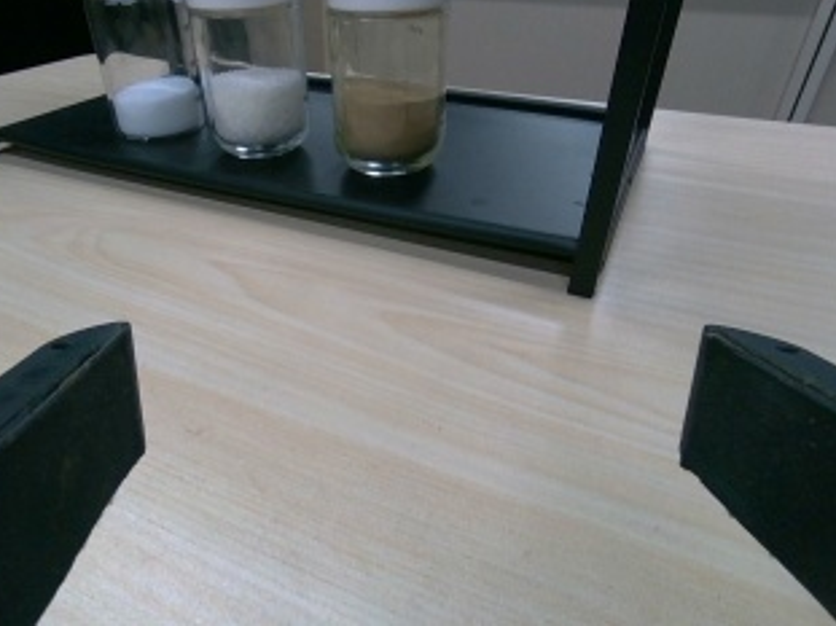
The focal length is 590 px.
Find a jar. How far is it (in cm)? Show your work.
Pixel: (388, 22)
Edges: (334, 79), (442, 79)
Size in the image = 442 - 334 = 108 px
Real size ≈ 5.3 cm
Depth = focal length × real size / size in the image = 590 × 5.3 / 108 = 29.0 cm
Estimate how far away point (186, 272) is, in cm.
26.0
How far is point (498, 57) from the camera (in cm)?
157.6
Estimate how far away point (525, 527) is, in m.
0.15
